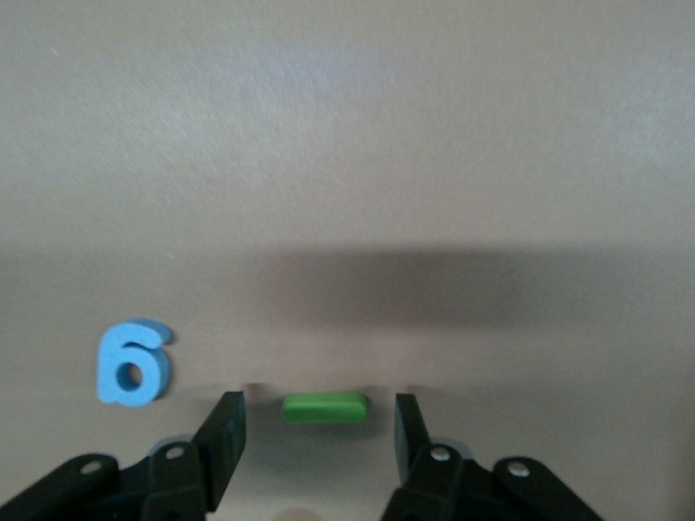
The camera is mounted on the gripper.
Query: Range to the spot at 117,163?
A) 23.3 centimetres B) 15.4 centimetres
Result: B) 15.4 centimetres
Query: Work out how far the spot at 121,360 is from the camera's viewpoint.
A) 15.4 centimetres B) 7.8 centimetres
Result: A) 15.4 centimetres
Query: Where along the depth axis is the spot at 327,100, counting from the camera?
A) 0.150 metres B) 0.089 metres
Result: A) 0.150 metres
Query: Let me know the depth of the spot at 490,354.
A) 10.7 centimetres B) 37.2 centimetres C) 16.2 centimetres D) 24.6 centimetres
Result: C) 16.2 centimetres
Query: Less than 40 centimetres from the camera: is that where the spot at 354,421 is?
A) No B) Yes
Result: B) Yes
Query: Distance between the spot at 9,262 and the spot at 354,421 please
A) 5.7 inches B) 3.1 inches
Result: A) 5.7 inches
